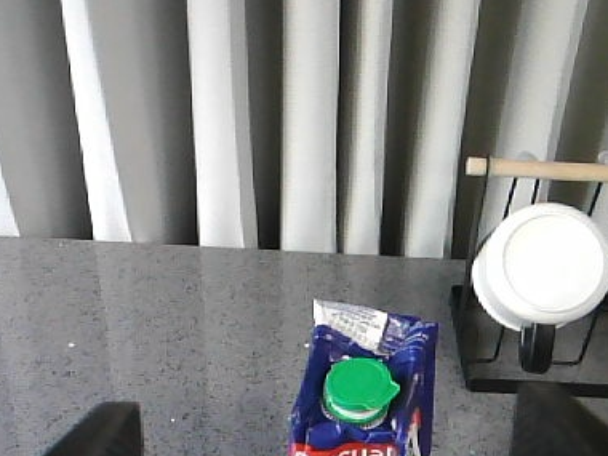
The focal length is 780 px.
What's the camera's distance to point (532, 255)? 0.545 metres.
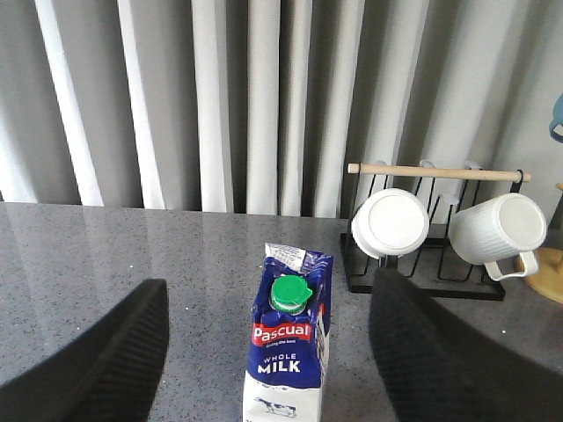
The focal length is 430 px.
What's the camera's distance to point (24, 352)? 0.521 metres.
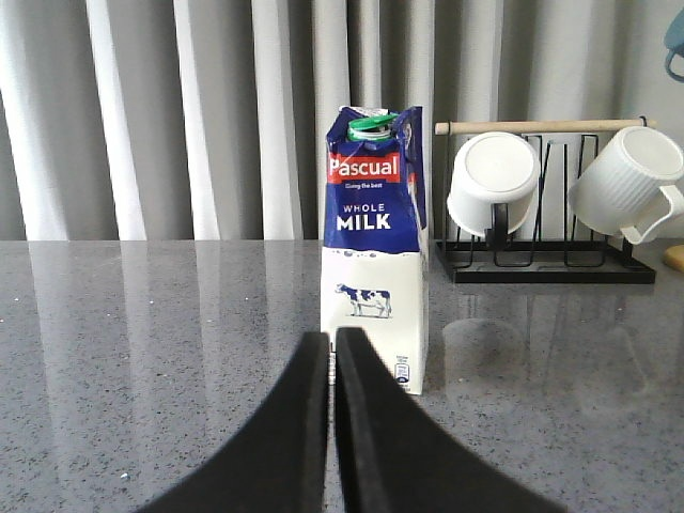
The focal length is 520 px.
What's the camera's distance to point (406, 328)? 0.364 metres.
